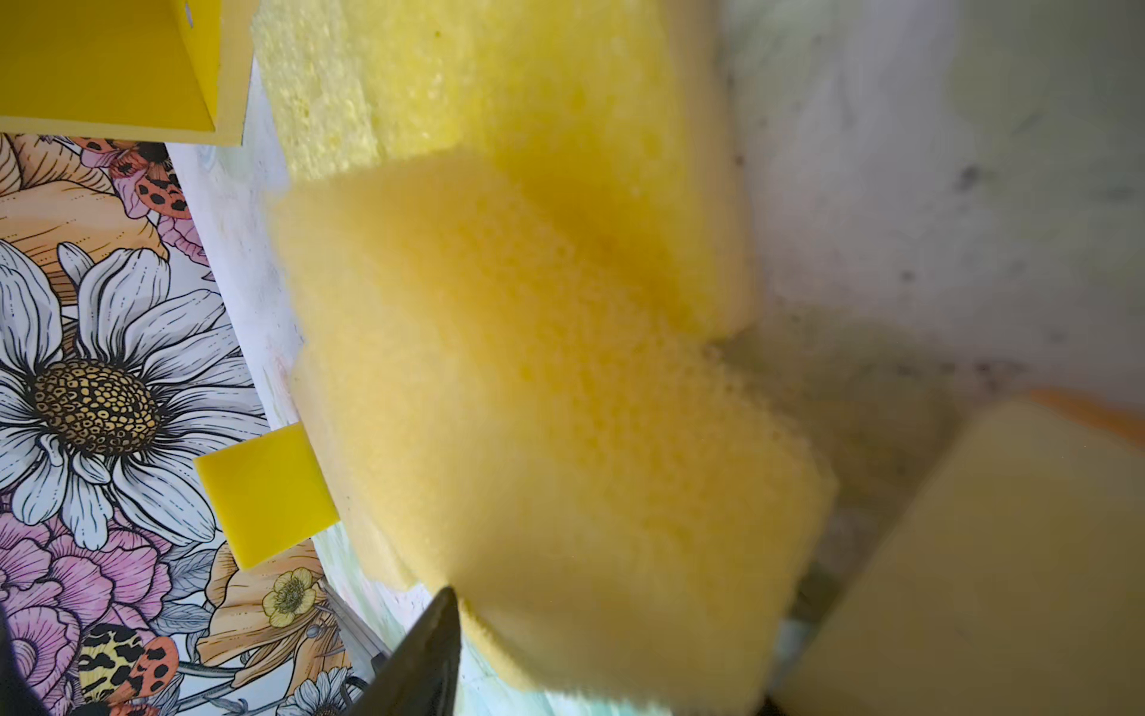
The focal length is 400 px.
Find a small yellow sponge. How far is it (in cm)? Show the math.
Position in the image: (264, 485)
Opposite edges: (247, 441), (289, 547)
Size in pixels = sqrt((289 - 247)**2 + (547 - 441)**2) = 114 px
Physical size ~ 8.4 cm
Distance = focal length * physical size / size in pixels = 400 * 8.4 / 114 = 29.5 cm
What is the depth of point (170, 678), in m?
0.44
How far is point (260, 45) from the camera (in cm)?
13.4
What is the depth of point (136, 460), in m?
0.44
